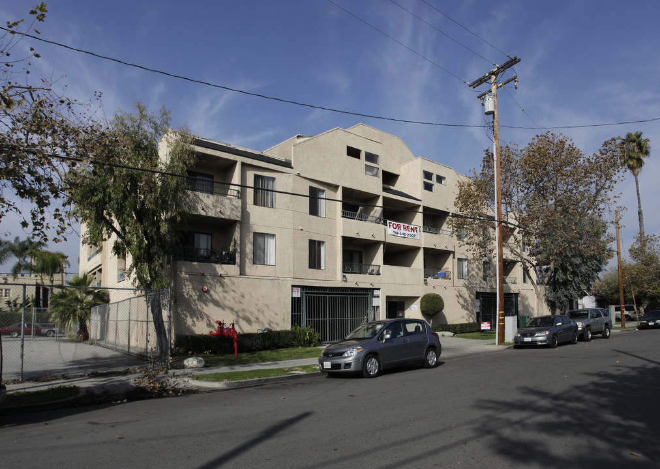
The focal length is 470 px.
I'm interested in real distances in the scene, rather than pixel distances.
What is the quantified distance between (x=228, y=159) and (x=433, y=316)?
54.6 feet

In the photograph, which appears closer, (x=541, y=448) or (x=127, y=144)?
(x=541, y=448)

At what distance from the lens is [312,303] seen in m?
23.9

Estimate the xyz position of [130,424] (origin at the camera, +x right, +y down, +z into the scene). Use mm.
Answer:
(-3288, 3137, 7707)

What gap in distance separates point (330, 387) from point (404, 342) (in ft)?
10.6

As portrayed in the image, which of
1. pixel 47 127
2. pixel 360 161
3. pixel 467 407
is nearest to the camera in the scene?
pixel 467 407

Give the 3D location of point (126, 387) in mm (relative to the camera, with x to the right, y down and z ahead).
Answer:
(-4991, 3745, 11438)

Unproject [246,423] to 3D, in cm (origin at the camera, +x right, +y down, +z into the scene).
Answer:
(-133, 300, 741)

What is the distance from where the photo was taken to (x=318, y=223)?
2459 cm

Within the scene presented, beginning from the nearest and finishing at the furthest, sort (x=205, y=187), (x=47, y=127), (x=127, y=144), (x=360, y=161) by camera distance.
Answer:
(x=47, y=127) < (x=127, y=144) < (x=205, y=187) < (x=360, y=161)

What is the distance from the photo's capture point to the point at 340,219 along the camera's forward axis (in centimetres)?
2545

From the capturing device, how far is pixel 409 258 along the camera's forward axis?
30906 millimetres

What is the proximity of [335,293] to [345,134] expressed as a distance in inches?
354

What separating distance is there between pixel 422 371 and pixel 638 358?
275 inches

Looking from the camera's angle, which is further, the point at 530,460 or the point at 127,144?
the point at 127,144

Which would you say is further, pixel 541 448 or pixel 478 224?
pixel 478 224

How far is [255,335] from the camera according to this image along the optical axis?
65.5 feet

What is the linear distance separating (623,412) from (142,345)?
19.6 meters

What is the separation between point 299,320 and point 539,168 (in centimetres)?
1540

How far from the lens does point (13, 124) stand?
416 inches

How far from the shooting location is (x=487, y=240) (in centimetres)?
2906

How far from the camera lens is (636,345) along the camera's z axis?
63.0 feet

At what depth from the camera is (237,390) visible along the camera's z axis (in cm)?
1152
